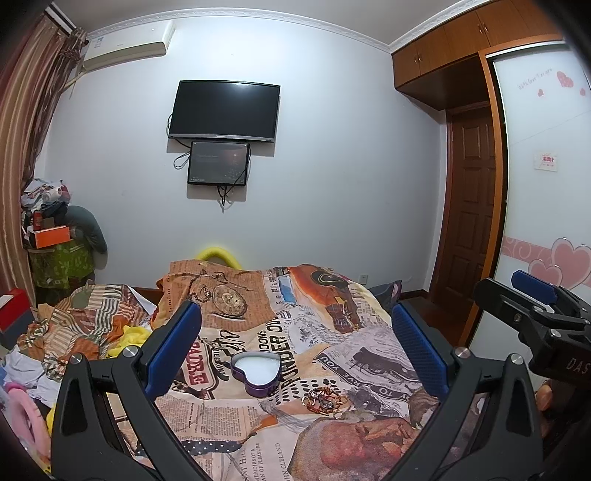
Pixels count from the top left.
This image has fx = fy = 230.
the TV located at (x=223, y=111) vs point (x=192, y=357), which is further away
TV located at (x=223, y=111)
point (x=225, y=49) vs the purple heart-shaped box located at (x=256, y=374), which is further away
point (x=225, y=49)
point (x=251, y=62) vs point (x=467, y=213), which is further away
point (x=467, y=213)
